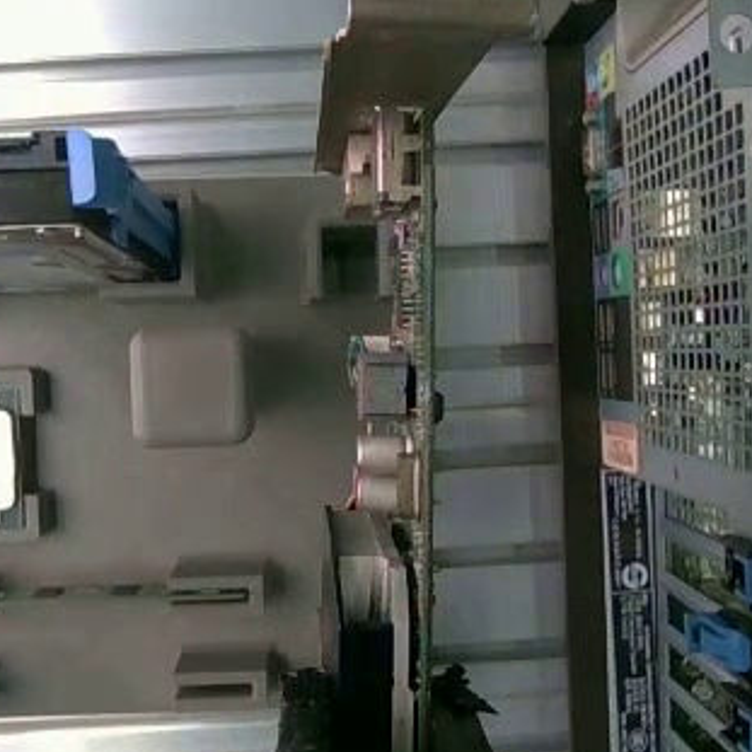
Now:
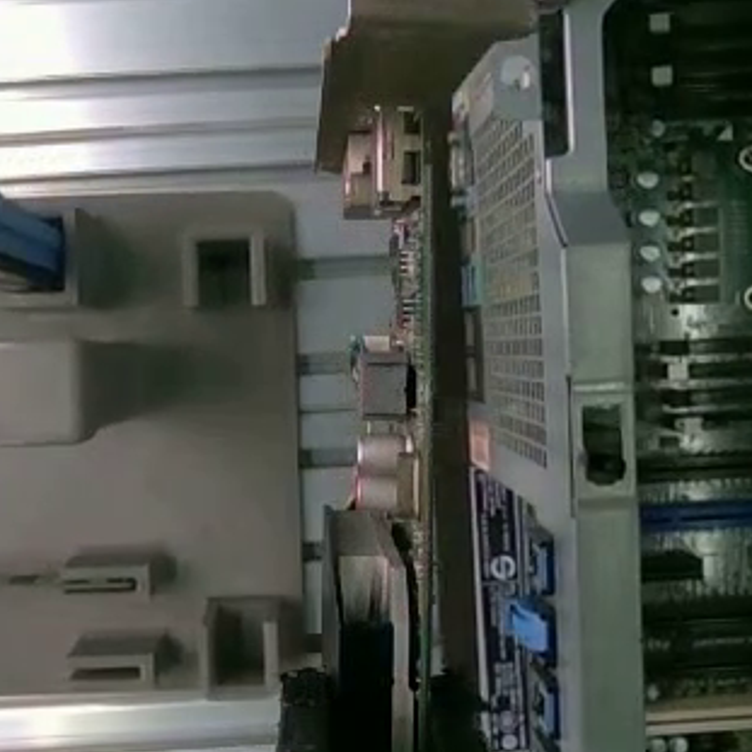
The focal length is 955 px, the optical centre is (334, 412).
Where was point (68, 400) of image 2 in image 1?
[234, 394]
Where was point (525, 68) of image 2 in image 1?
[739, 30]
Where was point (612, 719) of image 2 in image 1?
out of view
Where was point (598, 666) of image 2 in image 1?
out of view
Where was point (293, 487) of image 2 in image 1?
hidden
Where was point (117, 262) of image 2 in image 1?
[223, 250]
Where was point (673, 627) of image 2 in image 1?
out of view
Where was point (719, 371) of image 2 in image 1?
out of view
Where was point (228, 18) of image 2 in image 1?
out of view
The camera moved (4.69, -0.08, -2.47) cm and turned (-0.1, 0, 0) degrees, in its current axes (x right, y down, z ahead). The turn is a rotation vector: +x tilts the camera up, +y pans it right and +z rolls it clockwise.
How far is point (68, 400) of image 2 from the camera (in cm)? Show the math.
Match in image 1: (234, 394)
Lens distortion: small
With the camera's turn undone = (234, 394) rotated by (0.1, 0, 0) degrees = (234, 392)
Disparity in x = 234 - 68 = 166 px
Pixels from centre = 234 - 334 = -100 px
Depth = (focal length * move right - pixels from centre * move ahead) / disparity = (955 * 4.69 - (-100) * (-2.47)) / 166 = (4478.95 - 247) / 166 = 4231.95 / 166 = 25.5 cm
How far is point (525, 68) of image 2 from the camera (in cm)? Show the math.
Match in image 1: (739, 30)
Lens distortion: small
With the camera's turn undone = (739, 30) rotated by (0.1, 0, 0) degrees = (739, 28)
Disparity in x = 739 - 525 = 214 px
Pixels from centre = 739 - 334 = 405 px
Depth = (focal length * move right - pixels from centre * move ahead) / disparity = (955 * 4.69 - 405 * (-2.47)) / 214 = (4478.95 - (-1000.35)) / 214 = 5479.3 / 214 = 25.6 cm
